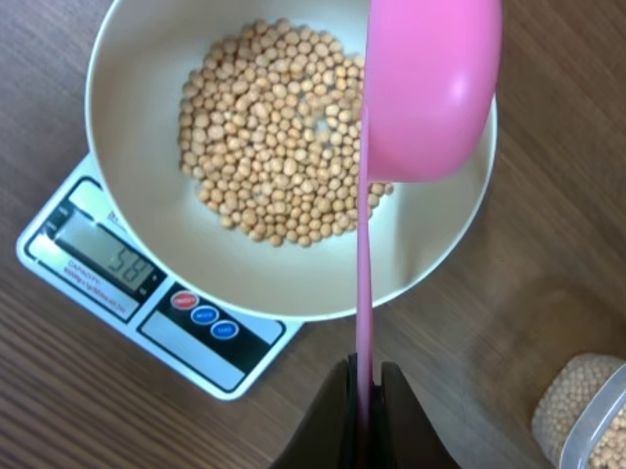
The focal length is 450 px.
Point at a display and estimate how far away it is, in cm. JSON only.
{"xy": [83, 234], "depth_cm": 24.5}
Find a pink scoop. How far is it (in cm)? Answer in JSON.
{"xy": [434, 18], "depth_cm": 10.7}
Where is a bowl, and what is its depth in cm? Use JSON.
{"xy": [179, 7], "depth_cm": 19.5}
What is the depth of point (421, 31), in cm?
10.8
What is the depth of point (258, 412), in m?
0.288
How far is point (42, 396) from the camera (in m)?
0.261
